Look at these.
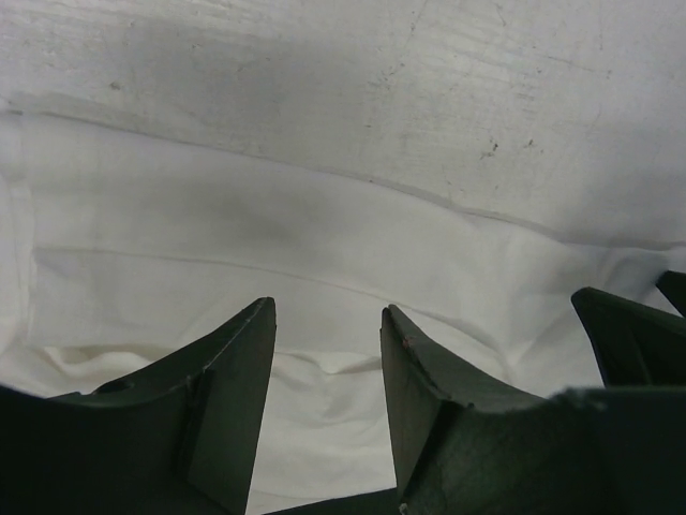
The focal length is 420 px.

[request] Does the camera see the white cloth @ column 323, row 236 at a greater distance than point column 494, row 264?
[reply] No.
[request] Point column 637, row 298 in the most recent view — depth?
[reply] Approx. 331 mm.
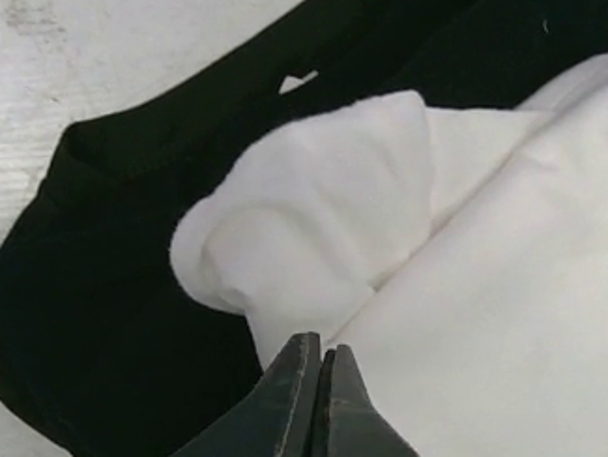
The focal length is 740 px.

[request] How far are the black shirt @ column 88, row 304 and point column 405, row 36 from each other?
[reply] Approx. 148 mm.
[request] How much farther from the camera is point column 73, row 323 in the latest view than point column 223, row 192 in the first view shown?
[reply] 45 mm.
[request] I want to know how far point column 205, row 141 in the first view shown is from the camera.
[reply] Approx. 170 mm.
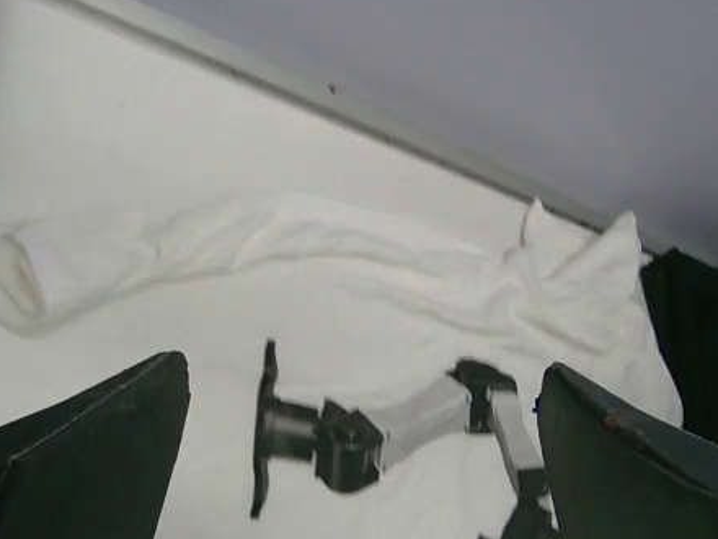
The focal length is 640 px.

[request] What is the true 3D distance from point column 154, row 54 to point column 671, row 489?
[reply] Approx. 457 mm.
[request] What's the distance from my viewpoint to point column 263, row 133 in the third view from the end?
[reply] Approx. 177 mm.
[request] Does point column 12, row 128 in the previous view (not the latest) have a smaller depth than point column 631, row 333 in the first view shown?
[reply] No.
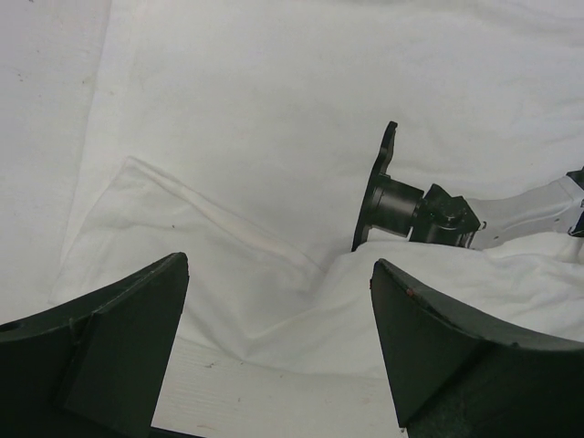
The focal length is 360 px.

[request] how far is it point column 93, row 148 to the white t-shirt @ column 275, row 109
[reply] Approx. 126 mm.
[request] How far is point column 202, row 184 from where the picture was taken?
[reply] Approx. 254 mm.
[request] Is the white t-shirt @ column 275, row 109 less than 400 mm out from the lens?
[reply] Yes.
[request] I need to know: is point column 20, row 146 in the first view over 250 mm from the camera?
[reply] No.
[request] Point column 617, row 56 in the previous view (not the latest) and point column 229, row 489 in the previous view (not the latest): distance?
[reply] Approx. 397 mm.
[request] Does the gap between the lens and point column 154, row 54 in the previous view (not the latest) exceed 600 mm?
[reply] No.
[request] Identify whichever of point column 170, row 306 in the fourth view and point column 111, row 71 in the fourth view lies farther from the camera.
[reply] Point column 111, row 71 in the fourth view.
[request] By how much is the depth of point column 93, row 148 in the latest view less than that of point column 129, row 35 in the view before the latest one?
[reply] 211 mm.
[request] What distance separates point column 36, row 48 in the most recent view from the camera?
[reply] Approx. 225 mm.
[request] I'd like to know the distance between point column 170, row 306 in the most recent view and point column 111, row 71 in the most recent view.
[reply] Approx. 181 mm.
